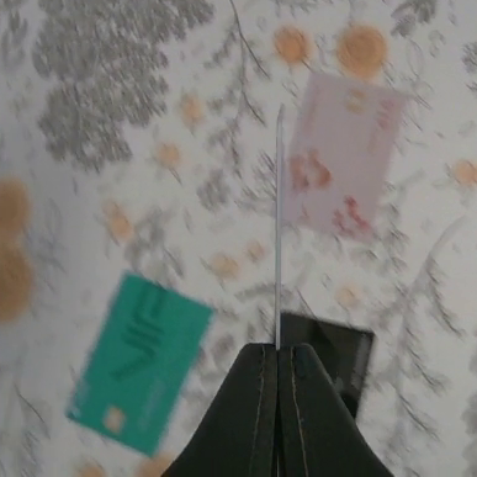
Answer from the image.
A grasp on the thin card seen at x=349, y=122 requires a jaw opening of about 0.052 m.
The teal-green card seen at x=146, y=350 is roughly 0.052 m across.
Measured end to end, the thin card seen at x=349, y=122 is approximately 0.085 m.
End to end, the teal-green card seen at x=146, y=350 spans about 0.084 m.
